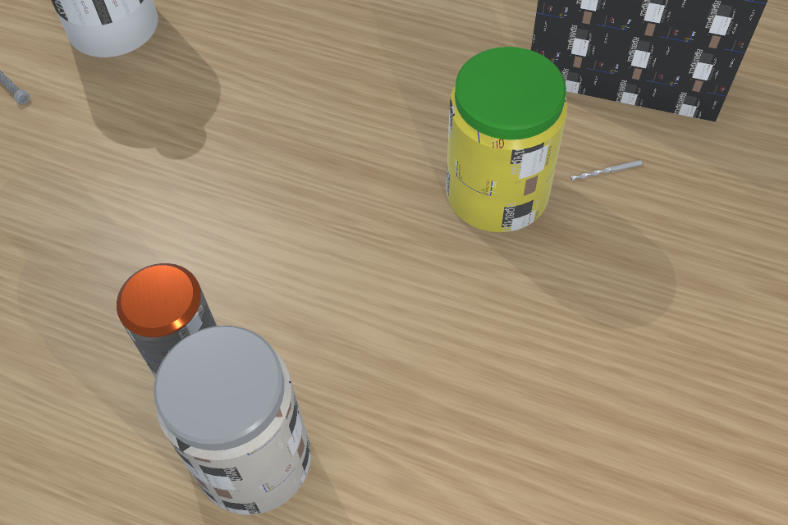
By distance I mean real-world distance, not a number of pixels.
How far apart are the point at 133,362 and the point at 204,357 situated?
17.7 cm

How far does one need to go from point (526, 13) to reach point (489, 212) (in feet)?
0.86

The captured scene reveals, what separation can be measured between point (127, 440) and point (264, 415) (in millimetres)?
189

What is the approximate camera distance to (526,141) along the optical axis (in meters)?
0.64

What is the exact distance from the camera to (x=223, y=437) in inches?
19.90

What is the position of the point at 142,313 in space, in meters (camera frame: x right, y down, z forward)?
(-0.155, 0.032, 0.554)

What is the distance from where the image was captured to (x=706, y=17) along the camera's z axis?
2.304 feet

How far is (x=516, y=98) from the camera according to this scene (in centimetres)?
63.8

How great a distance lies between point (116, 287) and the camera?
2.363ft

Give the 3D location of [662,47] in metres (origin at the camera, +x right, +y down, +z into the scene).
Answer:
(0.222, -0.177, 0.740)

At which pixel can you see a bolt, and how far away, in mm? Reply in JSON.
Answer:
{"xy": [14, 89], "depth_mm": 820}

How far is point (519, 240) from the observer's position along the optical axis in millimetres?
734

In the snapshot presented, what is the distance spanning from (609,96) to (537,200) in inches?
6.29

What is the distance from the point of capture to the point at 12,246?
2.438 ft

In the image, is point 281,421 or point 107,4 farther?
point 107,4

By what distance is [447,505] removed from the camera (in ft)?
2.04

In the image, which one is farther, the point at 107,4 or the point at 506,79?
the point at 107,4

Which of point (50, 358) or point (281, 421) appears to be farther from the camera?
point (50, 358)
